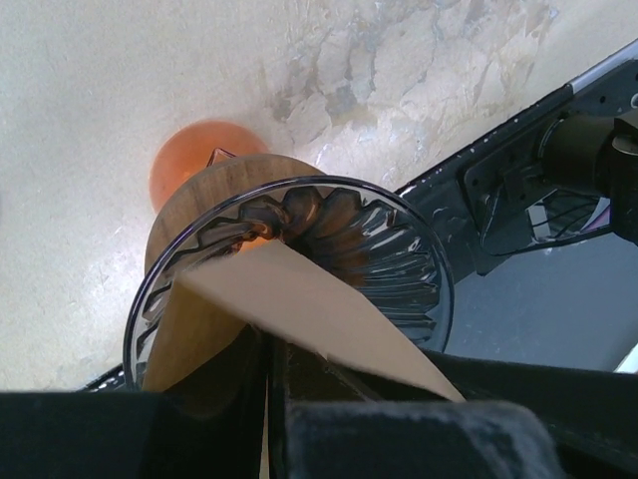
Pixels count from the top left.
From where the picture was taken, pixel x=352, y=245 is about 14.4 centimeters away.
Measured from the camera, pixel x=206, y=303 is 9.1 centimeters away.
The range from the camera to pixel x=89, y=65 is 25.3 centimeters.
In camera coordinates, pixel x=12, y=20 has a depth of 23.3 centimeters.
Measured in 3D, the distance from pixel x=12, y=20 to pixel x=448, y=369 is 28.7 centimeters.
